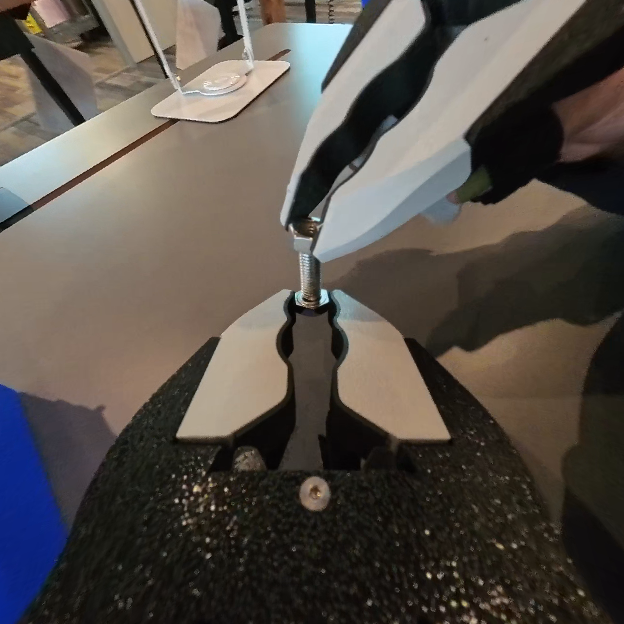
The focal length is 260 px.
Q1. What's the z-distance of the pale mat located at (219, 109) from the camera?
A1. 40.9 cm

Q2. Along the viewing direction, how far away is point (35, 250)?
A2. 28.2 cm

Q3. Order the bolt located at (308, 278) and point (213, 364) by distance to the camera: which is closest?
A3. point (213, 364)

Q4. Tell me how far it is between the pale mat located at (219, 109) and point (35, 250).
A4. 32.0 cm

Q5. Which of the nut located at (304, 240) or point (74, 425) is the shorter distance from the camera?
A5. the nut located at (304, 240)

Q6. Estimate the distance between the camera and point (452, 25).
A6. 9.6 cm

Q7. Work out which of point (21, 197) and point (175, 117) is closer to the camera.
A7. point (21, 197)

Q8. How much distance separates the camera from point (218, 130)?
A8. 37.9 cm

